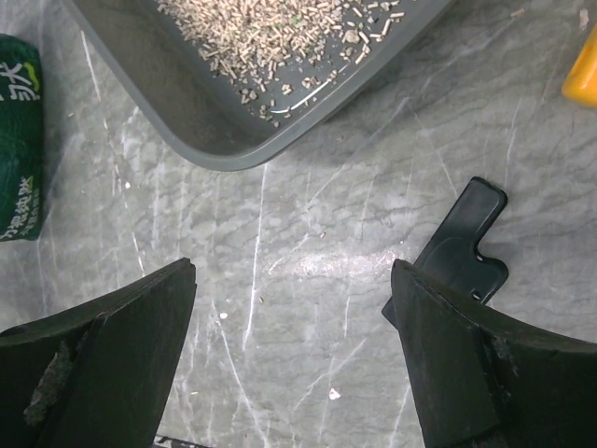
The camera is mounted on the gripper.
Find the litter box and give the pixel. (187, 121)
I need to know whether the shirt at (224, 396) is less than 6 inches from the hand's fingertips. no shirt in this image
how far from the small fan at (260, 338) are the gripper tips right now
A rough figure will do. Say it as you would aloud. not in this picture
